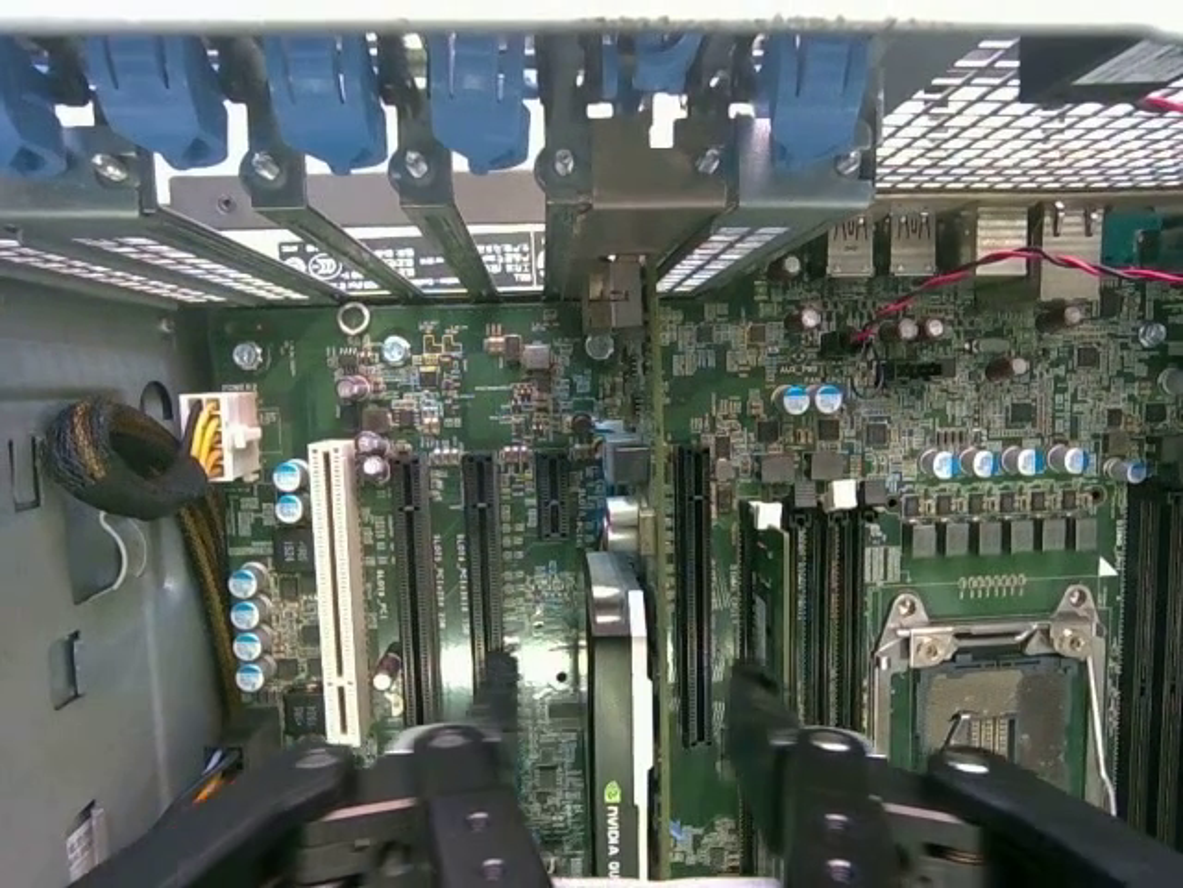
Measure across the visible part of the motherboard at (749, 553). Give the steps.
Physical size ≈ 27.3 cm
Edges: (234, 628), (1129, 498)
Apparent size = √((1129 − 234)² + (628 − 498)²) = 904 px
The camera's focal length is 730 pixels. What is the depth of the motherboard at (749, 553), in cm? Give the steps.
Distance = focal length × physical size ÷ apparent size = 730 × 27.3 ÷ 904 = 22.0 cm
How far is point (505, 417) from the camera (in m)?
0.21
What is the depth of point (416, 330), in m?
0.21
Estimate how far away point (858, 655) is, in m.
0.22
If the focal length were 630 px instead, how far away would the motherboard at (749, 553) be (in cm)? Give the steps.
Distance = focal length × physical size ÷ apparent size = 630 × 27.3 ÷ 904 = 19.0 cm
